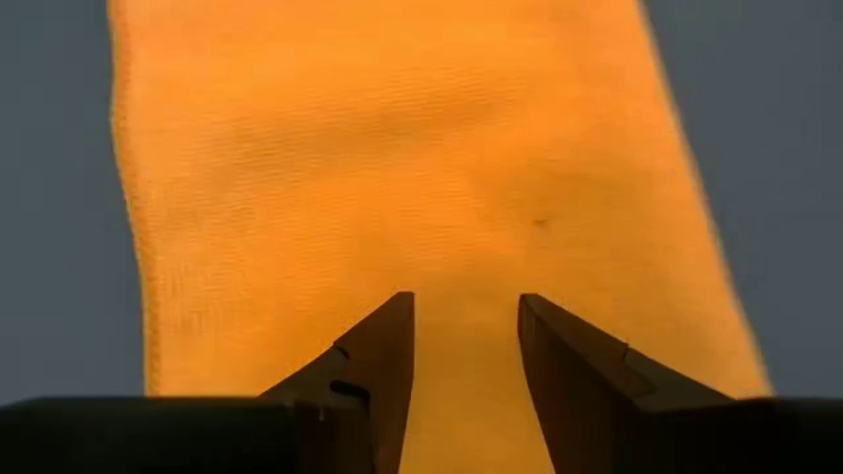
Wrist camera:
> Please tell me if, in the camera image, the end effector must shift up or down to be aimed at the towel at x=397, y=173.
up
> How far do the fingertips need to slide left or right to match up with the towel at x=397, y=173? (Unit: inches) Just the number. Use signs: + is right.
-0.7
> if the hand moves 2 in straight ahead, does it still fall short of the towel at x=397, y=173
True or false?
False
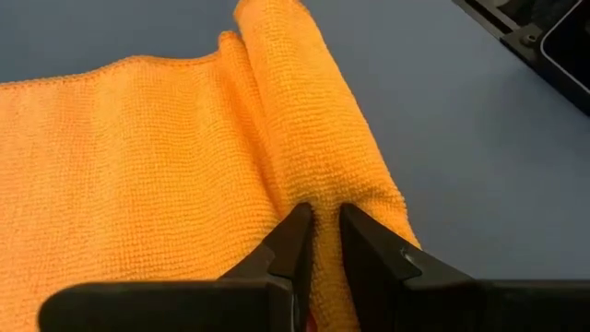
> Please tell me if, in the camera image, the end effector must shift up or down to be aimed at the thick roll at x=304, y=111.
up
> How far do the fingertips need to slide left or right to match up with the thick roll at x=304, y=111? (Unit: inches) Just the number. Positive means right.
-0.3
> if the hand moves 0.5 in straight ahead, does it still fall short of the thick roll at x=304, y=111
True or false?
True
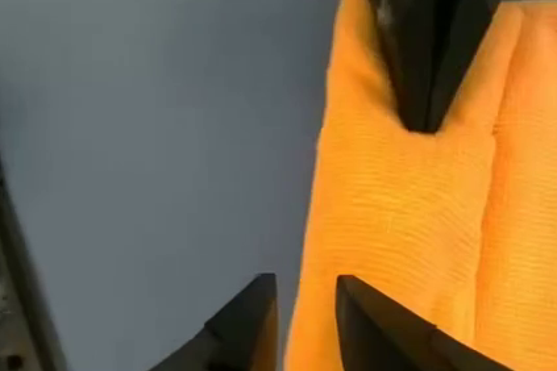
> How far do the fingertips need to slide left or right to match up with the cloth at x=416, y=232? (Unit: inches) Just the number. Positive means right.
+1.4
